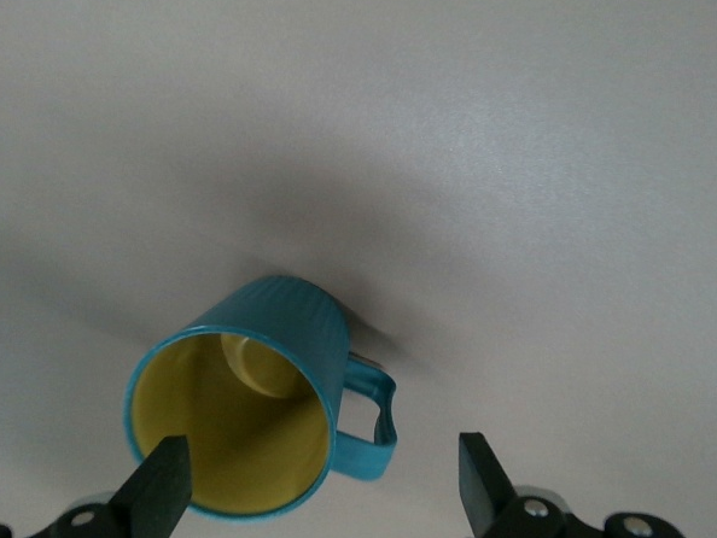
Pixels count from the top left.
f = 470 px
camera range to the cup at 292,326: 19 centimetres
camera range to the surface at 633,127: 22 centimetres
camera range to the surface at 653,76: 22 centimetres
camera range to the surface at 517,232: 24 centimetres
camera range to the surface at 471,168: 23 centimetres
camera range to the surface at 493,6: 22 centimetres
